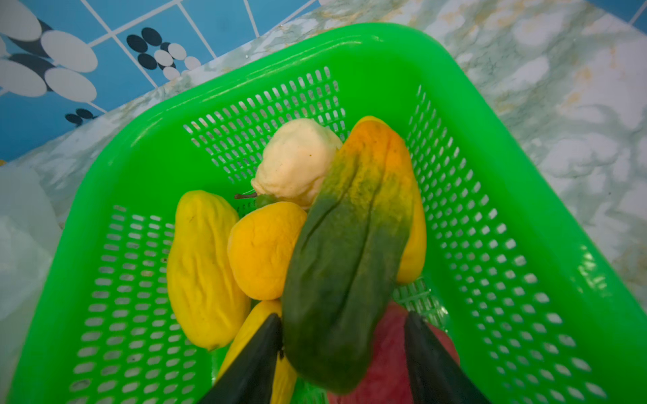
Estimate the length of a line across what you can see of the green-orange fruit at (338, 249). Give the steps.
Actual size ~ 5.3 cm
Edge pixels: (299, 237), (398, 269)
Size in pixels = sqrt((398 - 299)**2 + (269 - 237)**2) = 104 px
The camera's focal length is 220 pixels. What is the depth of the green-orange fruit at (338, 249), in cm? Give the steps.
Distance from the camera = focal length * actual size / size in pixels = 220 * 5.3 / 104 = 11.2 cm
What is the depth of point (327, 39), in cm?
16.6
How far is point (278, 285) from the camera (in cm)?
14.9
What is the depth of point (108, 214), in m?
0.164
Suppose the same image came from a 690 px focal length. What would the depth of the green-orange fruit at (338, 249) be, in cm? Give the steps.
Distance from the camera = focal length * actual size / size in pixels = 690 * 5.3 / 104 = 35.2 cm
